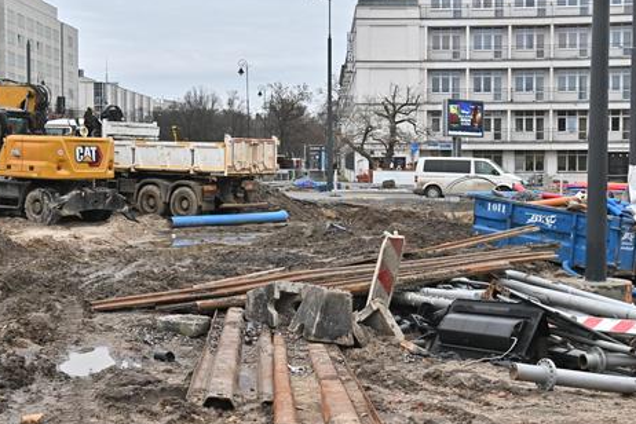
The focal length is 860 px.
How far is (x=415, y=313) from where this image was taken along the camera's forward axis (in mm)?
9927

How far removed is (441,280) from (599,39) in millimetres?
3480

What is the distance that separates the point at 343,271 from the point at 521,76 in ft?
213

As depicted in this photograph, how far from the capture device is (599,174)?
405 inches

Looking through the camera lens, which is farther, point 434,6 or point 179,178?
point 434,6

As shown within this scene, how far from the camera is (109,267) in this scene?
14544 mm

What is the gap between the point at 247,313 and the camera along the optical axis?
29.5 ft

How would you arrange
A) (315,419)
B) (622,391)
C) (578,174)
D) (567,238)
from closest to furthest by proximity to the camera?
1. (315,419)
2. (622,391)
3. (567,238)
4. (578,174)

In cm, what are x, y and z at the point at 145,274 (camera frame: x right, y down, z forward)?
(-256, 93, 1282)

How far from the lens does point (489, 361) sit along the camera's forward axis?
767 centimetres

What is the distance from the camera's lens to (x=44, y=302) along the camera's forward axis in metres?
10.4

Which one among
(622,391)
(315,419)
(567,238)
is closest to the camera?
(315,419)

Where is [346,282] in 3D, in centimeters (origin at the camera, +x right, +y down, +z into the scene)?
(33, 83, 1005)

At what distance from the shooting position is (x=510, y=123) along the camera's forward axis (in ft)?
237

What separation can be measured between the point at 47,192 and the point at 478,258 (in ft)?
46.2

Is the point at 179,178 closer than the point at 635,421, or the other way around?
the point at 635,421

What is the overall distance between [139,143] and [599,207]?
57.0ft

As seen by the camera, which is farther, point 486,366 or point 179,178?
point 179,178

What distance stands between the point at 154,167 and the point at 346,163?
50.3 m

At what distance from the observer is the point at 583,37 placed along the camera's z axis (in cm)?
7025

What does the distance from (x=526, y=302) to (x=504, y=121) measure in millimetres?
65858

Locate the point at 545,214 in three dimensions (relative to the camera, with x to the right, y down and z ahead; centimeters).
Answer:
(398, 4, 1482)

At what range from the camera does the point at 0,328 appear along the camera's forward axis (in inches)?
346
